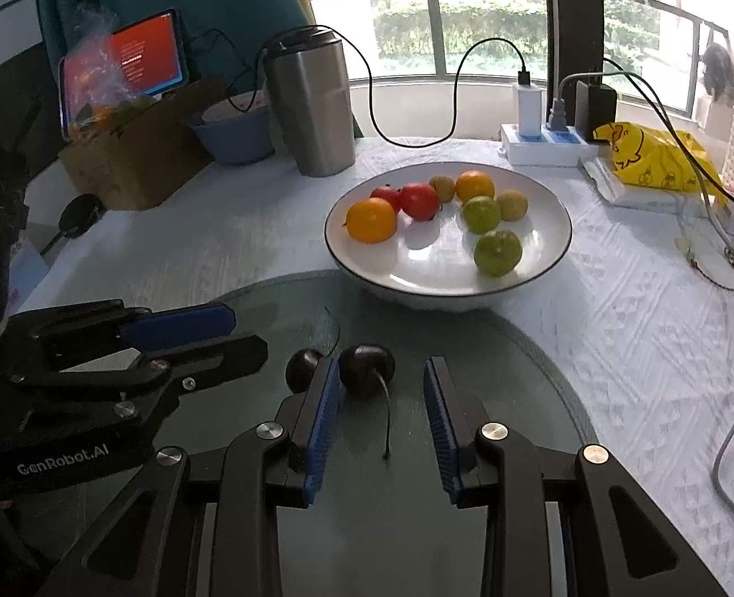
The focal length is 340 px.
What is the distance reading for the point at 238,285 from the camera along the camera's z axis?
0.856ft

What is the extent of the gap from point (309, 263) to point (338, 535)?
19.6 centimetres

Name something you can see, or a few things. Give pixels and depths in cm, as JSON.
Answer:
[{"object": "stemmed cherry", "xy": [367, 370], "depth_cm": 16.4}, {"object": "white bowl", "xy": [552, 259], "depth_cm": 18.3}, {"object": "steel tumbler", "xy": [312, 109], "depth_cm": 31.0}]

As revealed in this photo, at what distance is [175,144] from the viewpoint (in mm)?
399

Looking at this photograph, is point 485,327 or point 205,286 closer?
point 485,327

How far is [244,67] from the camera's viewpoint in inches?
18.22

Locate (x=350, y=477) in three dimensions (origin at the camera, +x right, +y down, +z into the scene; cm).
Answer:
(-0.8, 8.5, 14.6)

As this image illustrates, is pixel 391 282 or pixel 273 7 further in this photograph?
pixel 273 7

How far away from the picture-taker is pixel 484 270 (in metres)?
0.20

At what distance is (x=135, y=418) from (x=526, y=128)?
40.6 cm

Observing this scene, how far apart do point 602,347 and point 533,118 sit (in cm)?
26.9

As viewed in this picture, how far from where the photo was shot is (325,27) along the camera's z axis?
28.5 cm

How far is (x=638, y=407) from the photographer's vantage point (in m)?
0.13

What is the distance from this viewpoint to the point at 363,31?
1.49 m

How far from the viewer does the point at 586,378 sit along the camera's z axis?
155mm

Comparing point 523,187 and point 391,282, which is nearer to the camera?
point 391,282

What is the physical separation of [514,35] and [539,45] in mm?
142

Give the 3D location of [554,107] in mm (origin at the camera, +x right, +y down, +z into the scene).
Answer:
(217, -220, 307)
